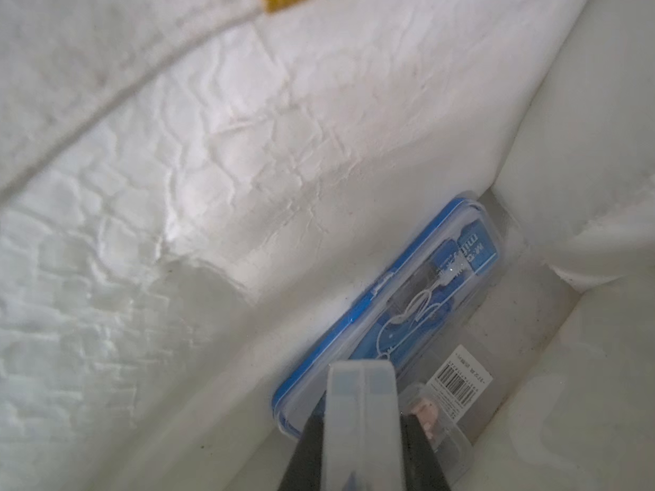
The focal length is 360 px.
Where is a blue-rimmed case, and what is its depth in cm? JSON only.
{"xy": [392, 321], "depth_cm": 17.7}
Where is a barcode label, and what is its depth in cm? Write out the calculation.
Position in the image: (463, 378)
Edges: (440, 403), (477, 361)
Size in the image = √((477 − 440)² + (403 − 361)²) = 56 px
True size ≈ 3.0 cm
Distance from the camera = focal length × true size ÷ size in the image = 360 × 3.0 ÷ 56 = 19.3 cm
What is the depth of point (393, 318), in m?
0.178
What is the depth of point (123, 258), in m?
0.061
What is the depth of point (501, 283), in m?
0.211
